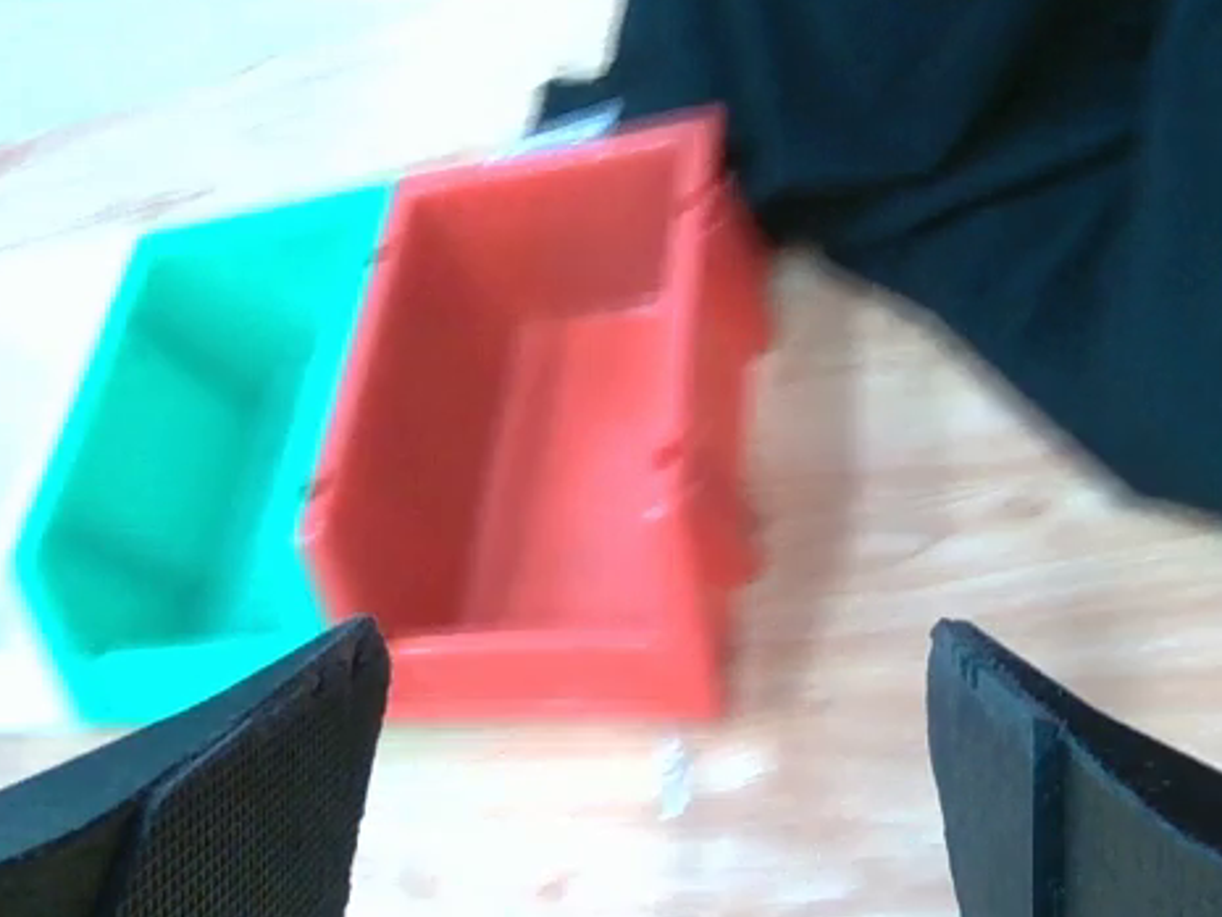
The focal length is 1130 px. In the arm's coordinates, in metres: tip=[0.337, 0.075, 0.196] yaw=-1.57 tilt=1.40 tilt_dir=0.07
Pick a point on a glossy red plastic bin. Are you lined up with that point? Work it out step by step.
Glossy red plastic bin: pixel (524, 508)
Spot straight below the gripper: (931, 902)
Gap right in the picture ≈ -0.132 m
Gap up in the picture ≈ 0.142 m
Picture right, in the arm's axes = (cos(yaw), sin(yaw)) = (cos(-1.57), sin(-1.57)) = (0.001, -1.000)
Picture up, in the arm's axes = (-sin(yaw), cos(yaw)) = (1.000, 0.001)
Move = gap right × picture right + gap up × picture up = -0.132 × (0.001, -1.000) + 0.142 × (1.000, 0.001) = (0.142, 0.132) m
Target = tip + move = (0.337, 0.075) + (0.142, 0.132) = (0.479, 0.207) m
Length of the move = √(0.142² + 0.132²) = 0.194 m
Lined up (within 0.02 m)? 0.194 ≥ 0.02, so no
